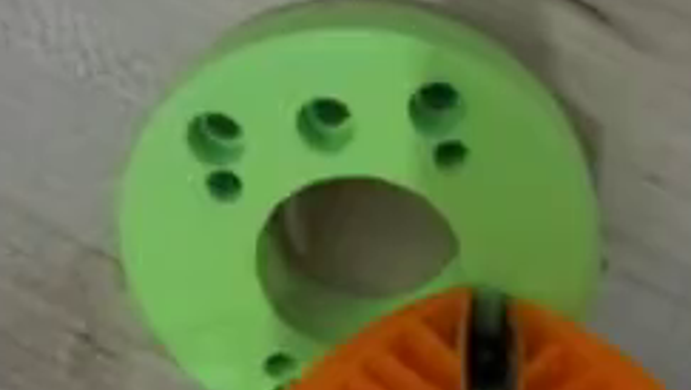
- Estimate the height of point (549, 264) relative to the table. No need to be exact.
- About 2 centimetres.
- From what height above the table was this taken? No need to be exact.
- About 19 centimetres.
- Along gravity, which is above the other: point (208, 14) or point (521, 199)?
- Point (521, 199).
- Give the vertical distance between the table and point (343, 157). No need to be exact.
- About 2 centimetres.
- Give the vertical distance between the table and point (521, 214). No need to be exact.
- About 2 centimetres.
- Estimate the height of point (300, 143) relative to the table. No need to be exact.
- About 2 centimetres.
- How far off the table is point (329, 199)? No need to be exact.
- About 0 centimetres.
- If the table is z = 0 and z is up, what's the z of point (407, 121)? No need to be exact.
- About 2 centimetres.
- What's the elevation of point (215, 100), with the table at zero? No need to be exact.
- About 2 centimetres.
